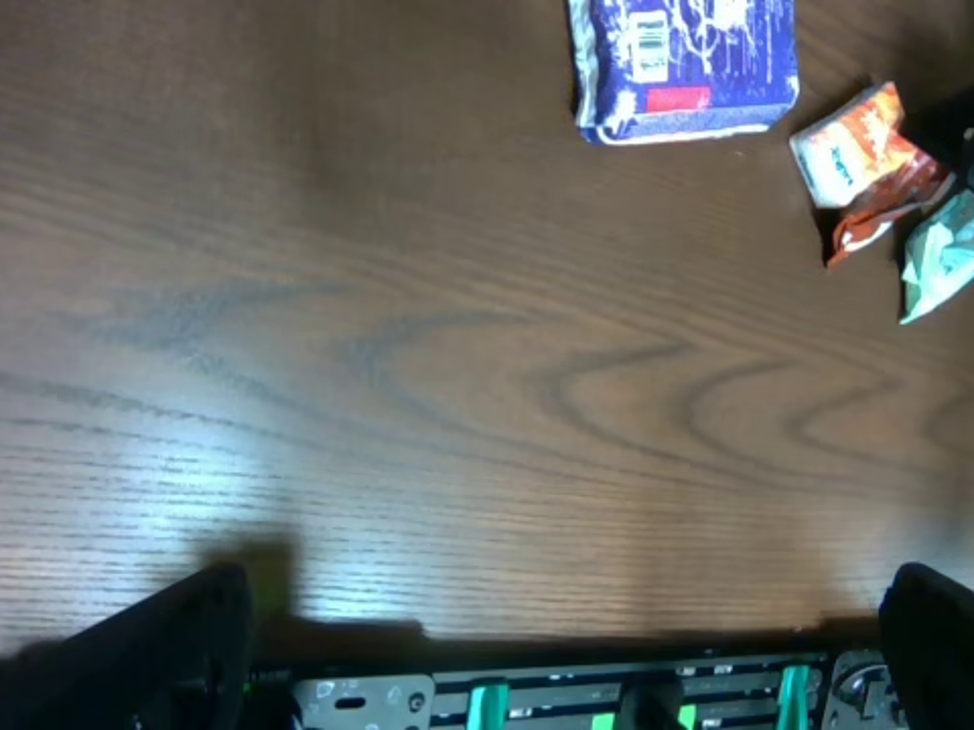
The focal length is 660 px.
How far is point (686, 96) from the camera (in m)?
0.351
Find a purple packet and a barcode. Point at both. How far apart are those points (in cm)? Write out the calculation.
Purple packet: at (688, 63), depth ≈ 34.7 cm
Barcode: at (652, 37), depth ≈ 33.8 cm
Offset across the image ≈ 2.3 cm
Depth offset = 34.7 - 33.8 = 0.9 cm
Total distance = √(offset across the image² + depth offset²) = √(2.3² + 0.9²) = 2.5 cm
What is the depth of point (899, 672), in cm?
9.0
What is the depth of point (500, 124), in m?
0.366
